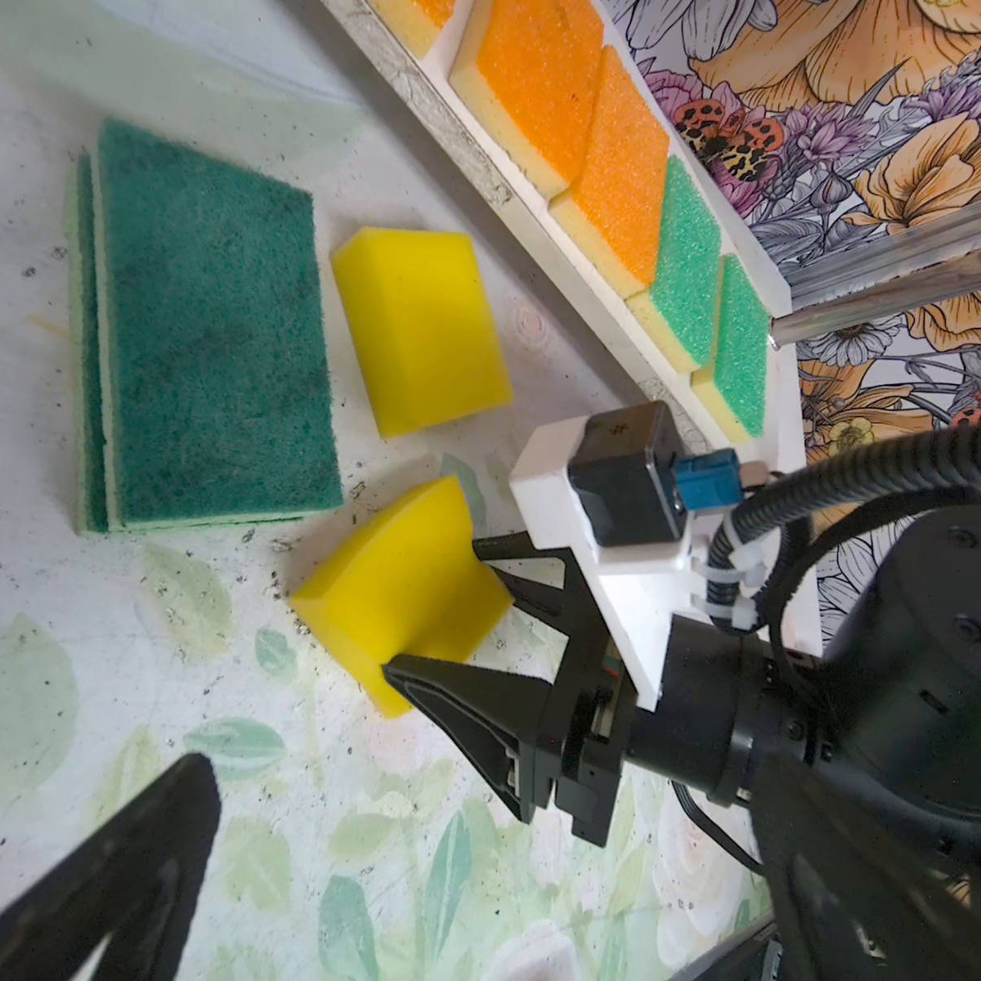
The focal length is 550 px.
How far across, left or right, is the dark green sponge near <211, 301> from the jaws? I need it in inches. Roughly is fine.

3 in left

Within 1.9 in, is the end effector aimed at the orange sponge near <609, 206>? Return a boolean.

False

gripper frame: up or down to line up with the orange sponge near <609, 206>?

Up

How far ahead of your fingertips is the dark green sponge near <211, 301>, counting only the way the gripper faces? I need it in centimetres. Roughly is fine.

About 12 cm

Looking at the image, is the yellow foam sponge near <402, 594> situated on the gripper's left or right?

Left

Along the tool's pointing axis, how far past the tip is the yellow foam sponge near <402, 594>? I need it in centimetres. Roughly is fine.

About 12 cm

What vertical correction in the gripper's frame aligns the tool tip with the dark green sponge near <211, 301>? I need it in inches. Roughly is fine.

2 in up

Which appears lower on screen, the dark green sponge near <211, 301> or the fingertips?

The fingertips

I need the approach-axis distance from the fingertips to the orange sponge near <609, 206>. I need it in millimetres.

About 248 mm

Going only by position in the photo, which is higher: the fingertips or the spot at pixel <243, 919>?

The fingertips

